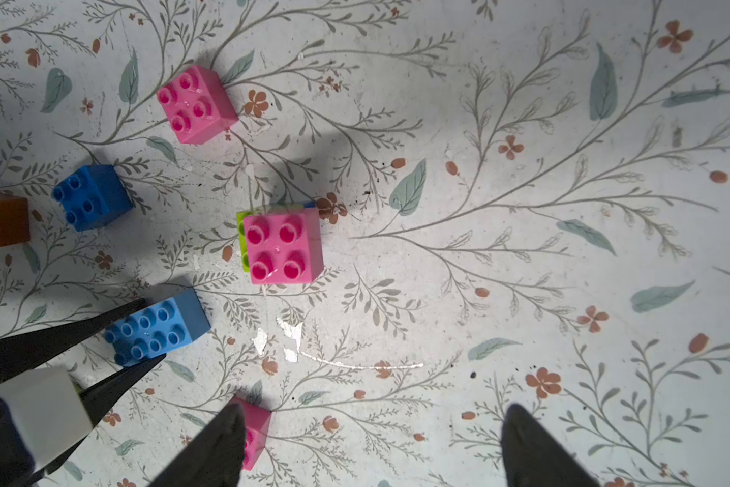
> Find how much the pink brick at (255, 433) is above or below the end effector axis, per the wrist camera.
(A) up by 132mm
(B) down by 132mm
B
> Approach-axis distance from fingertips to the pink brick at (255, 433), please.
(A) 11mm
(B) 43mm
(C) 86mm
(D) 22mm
C
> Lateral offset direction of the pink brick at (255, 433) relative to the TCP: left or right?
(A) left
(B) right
A
